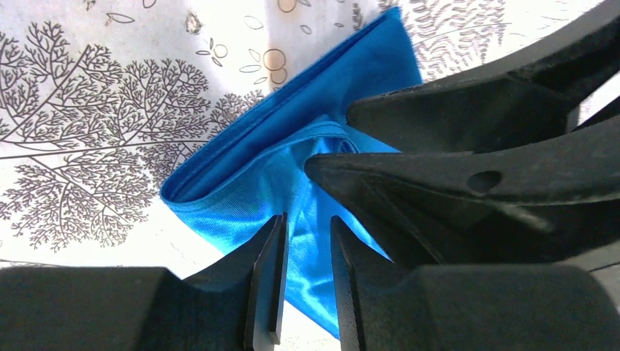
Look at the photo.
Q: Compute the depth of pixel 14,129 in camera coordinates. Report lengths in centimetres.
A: 10.6 cm.
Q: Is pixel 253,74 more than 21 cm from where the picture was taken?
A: No.
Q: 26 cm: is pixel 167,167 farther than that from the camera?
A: No.
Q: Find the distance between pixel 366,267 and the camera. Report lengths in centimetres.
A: 8.3 cm.
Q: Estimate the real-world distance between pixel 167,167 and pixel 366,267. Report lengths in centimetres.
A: 10.0 cm.
